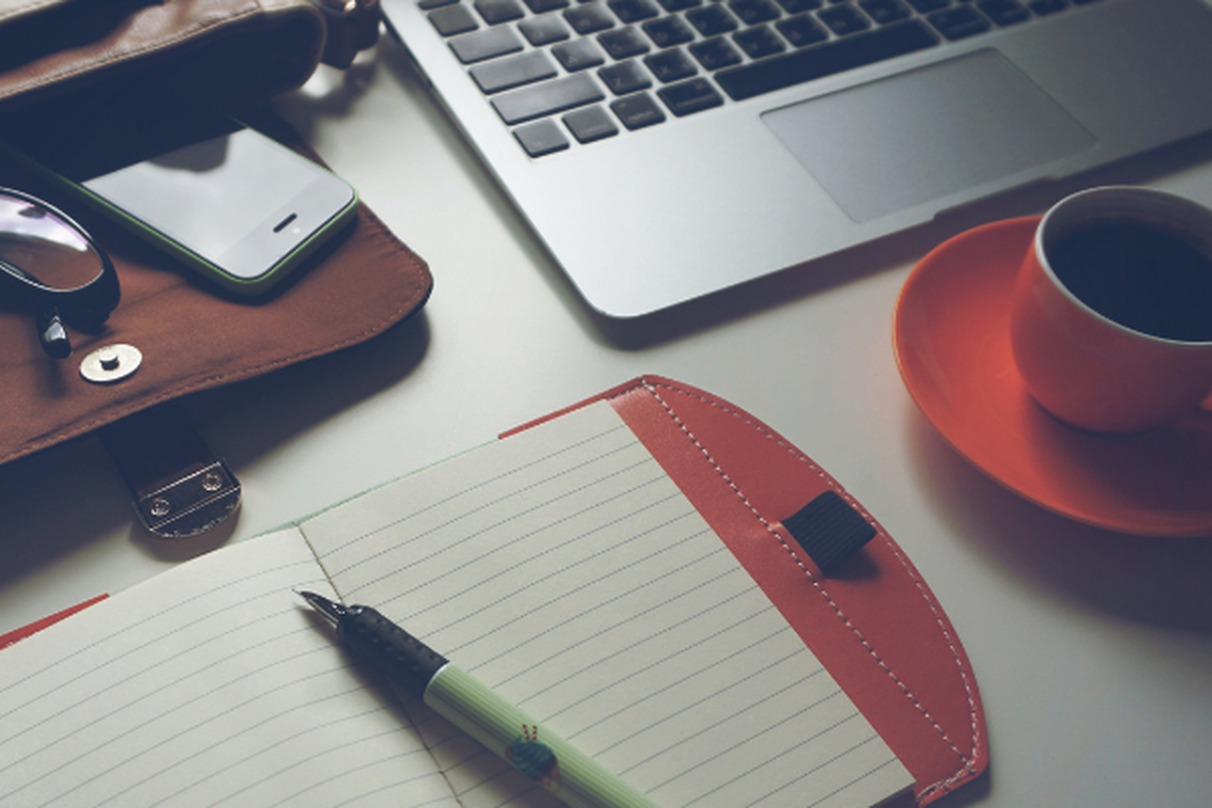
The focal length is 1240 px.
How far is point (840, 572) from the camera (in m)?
0.379
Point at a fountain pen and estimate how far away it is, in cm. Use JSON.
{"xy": [523, 742], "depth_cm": 33.2}
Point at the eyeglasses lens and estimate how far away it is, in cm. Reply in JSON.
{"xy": [29, 241], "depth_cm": 41.1}
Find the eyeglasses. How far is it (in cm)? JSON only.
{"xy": [13, 246], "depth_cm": 40.9}
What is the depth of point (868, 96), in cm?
50.5
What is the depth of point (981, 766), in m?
0.355
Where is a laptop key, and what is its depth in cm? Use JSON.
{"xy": [825, 59], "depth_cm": 51.2}
